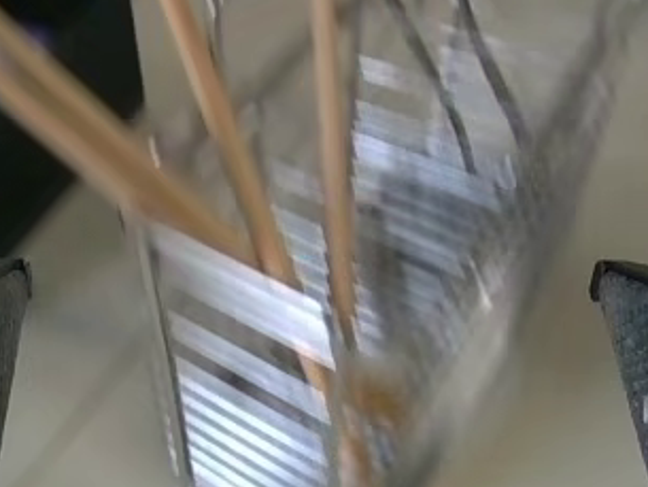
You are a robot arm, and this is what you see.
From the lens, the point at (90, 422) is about 0.32 meters away.
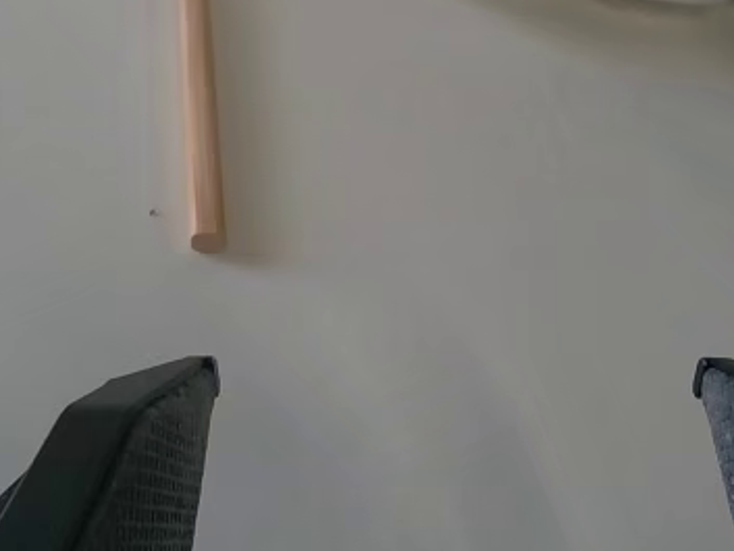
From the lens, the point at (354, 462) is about 0.15 meters away.
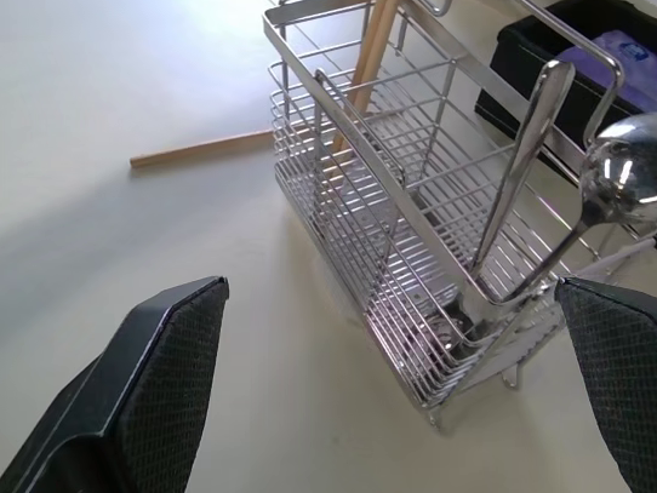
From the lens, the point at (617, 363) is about 0.08 meters away.
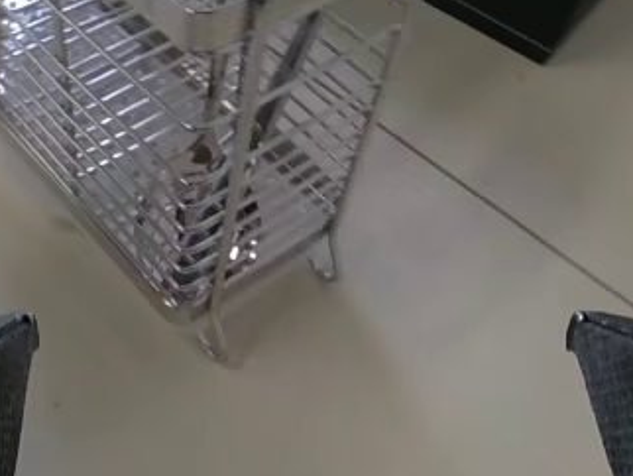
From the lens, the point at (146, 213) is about 0.26 meters away.
